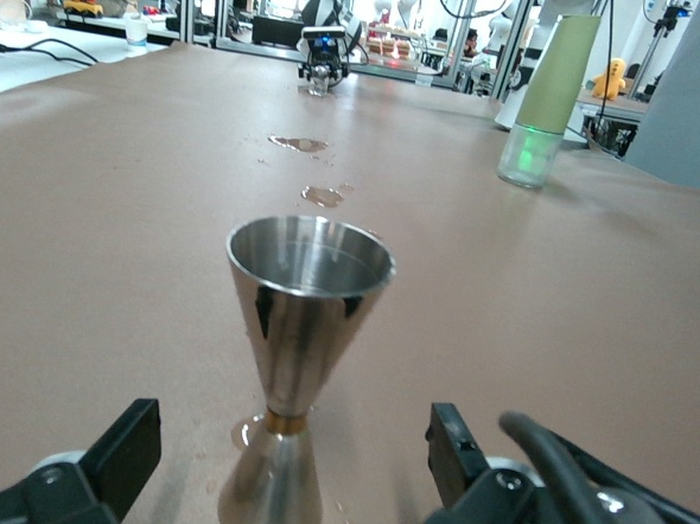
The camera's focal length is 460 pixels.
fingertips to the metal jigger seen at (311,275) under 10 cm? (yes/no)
yes
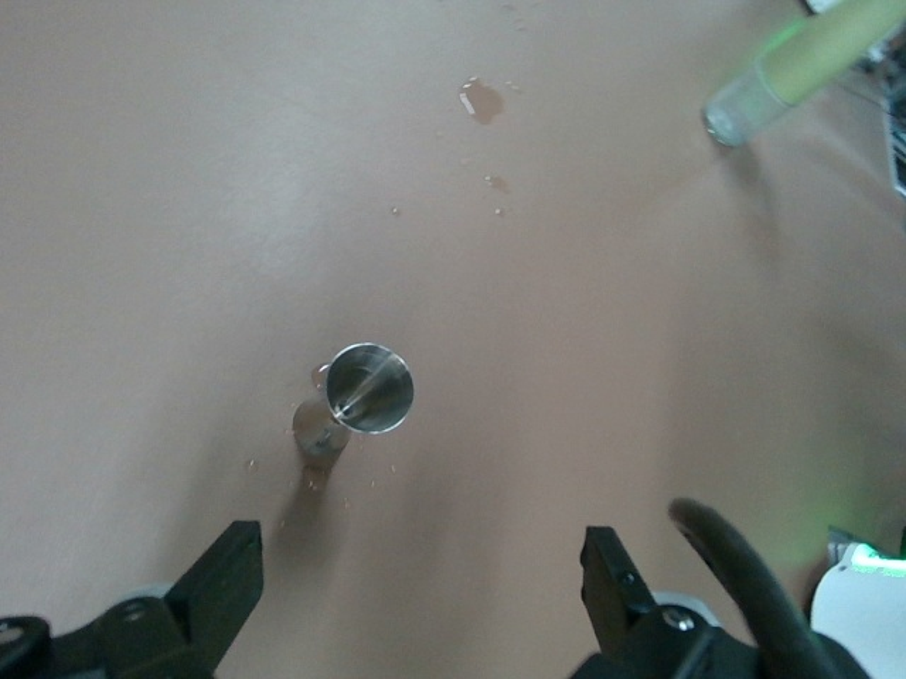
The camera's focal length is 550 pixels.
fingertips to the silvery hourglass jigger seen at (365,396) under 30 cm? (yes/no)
yes
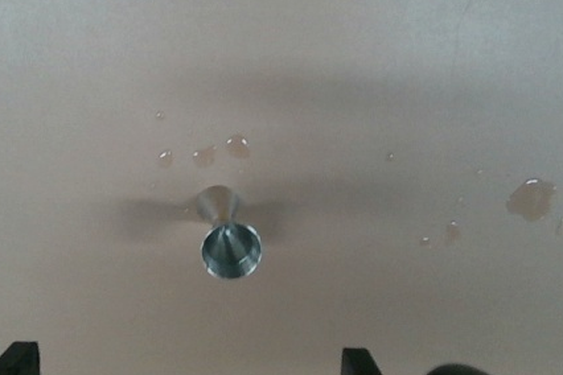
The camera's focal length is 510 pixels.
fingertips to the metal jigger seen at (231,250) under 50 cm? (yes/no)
yes
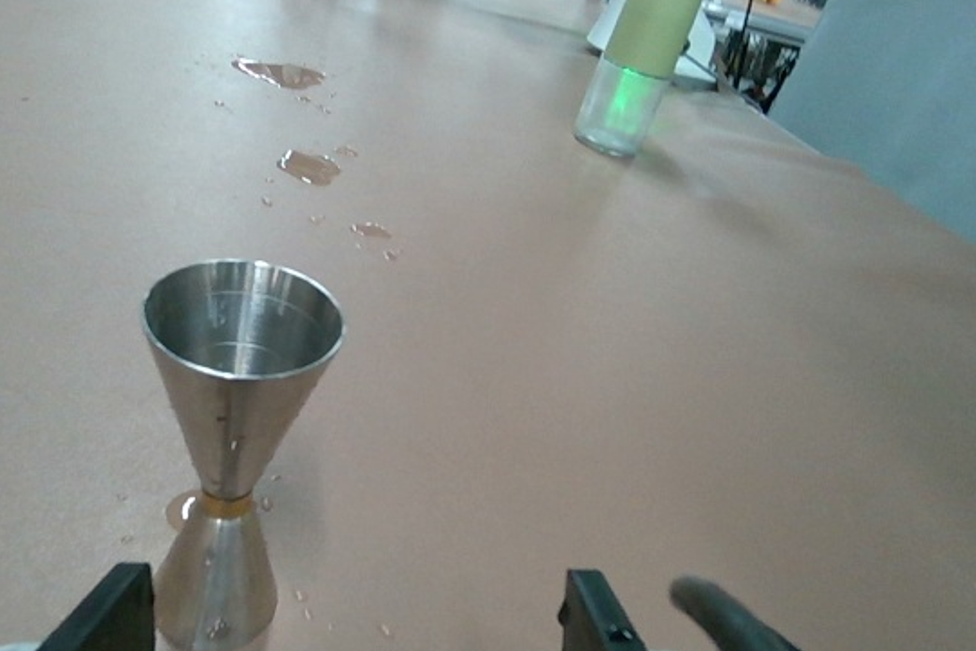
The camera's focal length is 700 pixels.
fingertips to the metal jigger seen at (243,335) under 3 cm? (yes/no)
no
